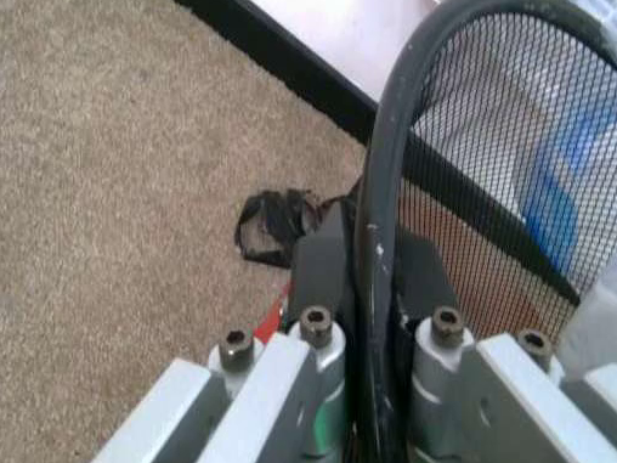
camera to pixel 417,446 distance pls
0.093 metres
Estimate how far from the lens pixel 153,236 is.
0.351 metres
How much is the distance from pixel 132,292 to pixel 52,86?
0.154 metres
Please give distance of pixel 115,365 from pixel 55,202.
0.110 metres
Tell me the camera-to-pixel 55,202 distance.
0.323 metres
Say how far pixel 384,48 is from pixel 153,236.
0.269 metres
